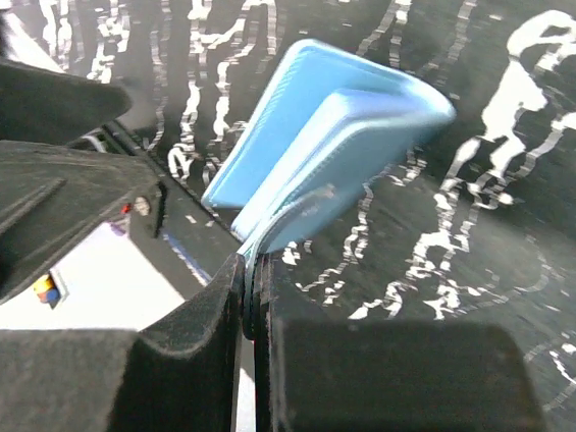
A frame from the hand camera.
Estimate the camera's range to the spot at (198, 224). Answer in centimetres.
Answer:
36.0 cm
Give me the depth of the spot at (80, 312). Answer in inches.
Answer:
28.0 in
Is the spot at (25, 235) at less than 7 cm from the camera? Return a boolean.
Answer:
false
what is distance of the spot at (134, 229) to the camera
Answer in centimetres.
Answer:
44.6 cm
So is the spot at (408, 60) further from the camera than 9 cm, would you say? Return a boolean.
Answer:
true
